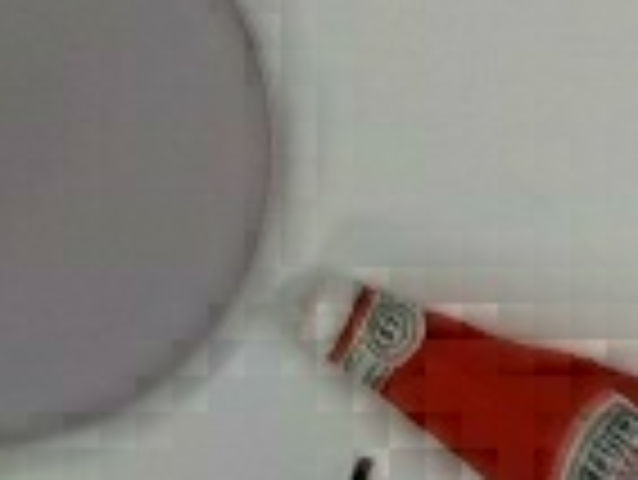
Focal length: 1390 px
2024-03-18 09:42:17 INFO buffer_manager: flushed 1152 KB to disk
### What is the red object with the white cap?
It looks like a bottle of ketchup.

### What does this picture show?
It shows a blurry close view of a red sauce bottle and part of a round grey object on a white surface.

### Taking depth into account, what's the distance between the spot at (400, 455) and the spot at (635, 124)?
Looks like 16.7cm.

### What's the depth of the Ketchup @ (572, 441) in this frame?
The Ketchup @ (572, 441) sits about 53.3cm away.

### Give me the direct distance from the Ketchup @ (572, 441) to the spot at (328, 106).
I'd say 16.7cm.

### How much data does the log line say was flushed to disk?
1152 KB

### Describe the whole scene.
A red bottle with a white cap and printed labels lies on a plain white surface, entering from the lower right. A large round grey object fills much of the left side. A small dark tip shows at the bottom edge, and the image is rather blurry.

